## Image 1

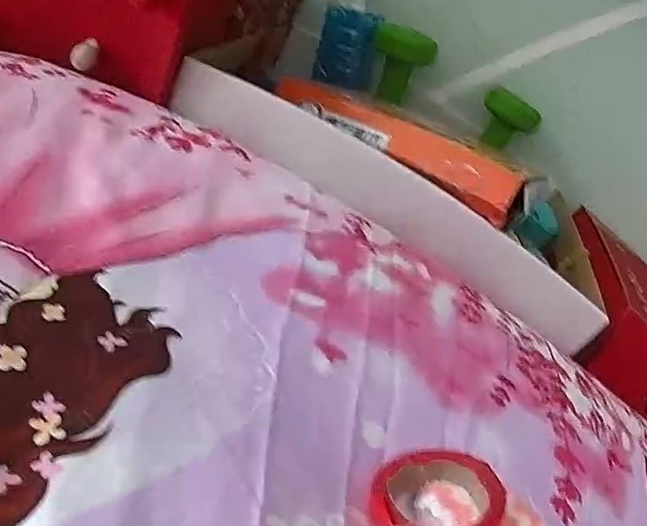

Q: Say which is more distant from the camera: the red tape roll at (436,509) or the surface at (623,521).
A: The surface at (623,521).
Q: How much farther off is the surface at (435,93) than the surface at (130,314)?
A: Approx. 44.5 centimetres.
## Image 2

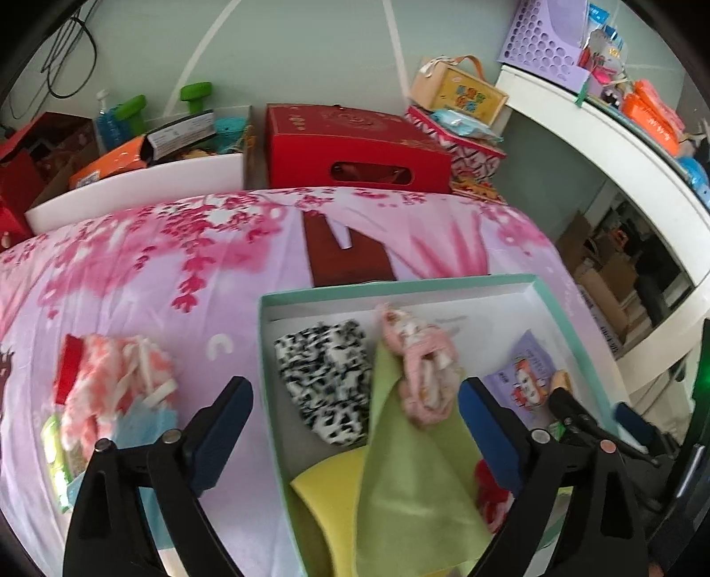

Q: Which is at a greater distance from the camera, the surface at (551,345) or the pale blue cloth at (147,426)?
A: The surface at (551,345).
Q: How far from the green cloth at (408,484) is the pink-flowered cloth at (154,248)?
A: Approx. 28.9 centimetres.
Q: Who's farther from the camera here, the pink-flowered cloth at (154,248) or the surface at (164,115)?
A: The surface at (164,115).
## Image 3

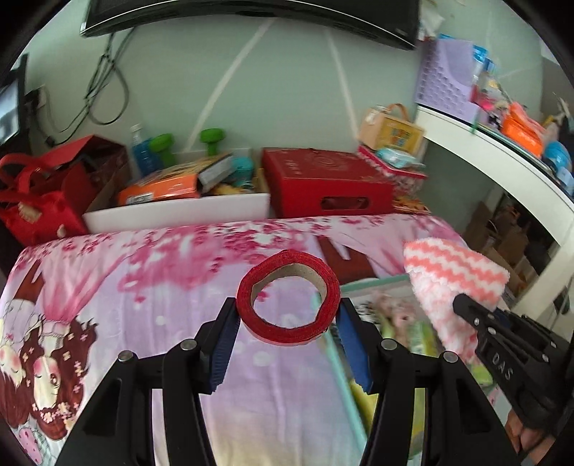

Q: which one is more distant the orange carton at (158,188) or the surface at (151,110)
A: The surface at (151,110).
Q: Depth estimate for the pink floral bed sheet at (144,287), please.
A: Approx. 26.0 centimetres.
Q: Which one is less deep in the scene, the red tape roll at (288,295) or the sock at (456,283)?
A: The sock.
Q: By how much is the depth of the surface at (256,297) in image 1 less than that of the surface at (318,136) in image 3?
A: 39.2 centimetres.
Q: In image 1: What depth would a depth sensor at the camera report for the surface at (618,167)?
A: Approx. 64.4 centimetres.
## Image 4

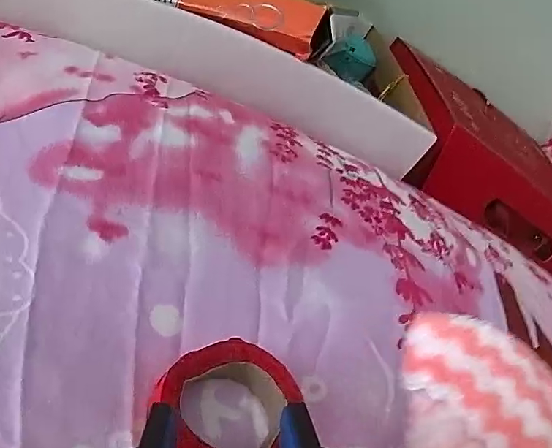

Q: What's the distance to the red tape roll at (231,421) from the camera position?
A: Approx. 15.4 centimetres.
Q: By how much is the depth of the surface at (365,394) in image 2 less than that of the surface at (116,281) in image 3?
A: 11.5 centimetres.
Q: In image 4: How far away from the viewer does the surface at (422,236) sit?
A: Approx. 31.0 centimetres.
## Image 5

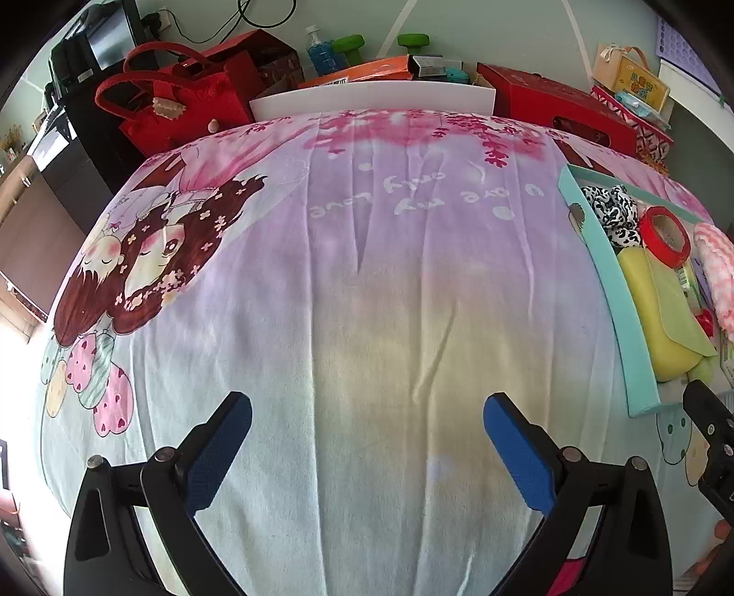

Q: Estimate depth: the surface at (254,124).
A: Approx. 36.0 centimetres.
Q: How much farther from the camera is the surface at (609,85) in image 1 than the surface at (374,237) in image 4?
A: 32.0 centimetres.
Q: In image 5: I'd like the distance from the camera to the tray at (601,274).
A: Approx. 15.4 centimetres.
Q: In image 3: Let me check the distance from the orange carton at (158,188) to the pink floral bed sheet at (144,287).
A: Approx. 21.2 centimetres.
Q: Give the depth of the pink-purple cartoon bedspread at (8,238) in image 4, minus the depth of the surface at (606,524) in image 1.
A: -12.4 centimetres.
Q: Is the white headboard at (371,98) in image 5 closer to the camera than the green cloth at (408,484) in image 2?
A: No.
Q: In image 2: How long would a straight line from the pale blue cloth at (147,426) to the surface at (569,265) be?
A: Approx. 170.6 centimetres.
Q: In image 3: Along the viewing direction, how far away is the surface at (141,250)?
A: Approx. 31.0 centimetres.
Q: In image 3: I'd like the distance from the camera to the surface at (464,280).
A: Approx. 14.2 centimetres.
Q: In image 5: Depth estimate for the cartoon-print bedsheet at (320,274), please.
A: Approx. 17.7 centimetres.
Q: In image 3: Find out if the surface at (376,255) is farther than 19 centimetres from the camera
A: Yes.
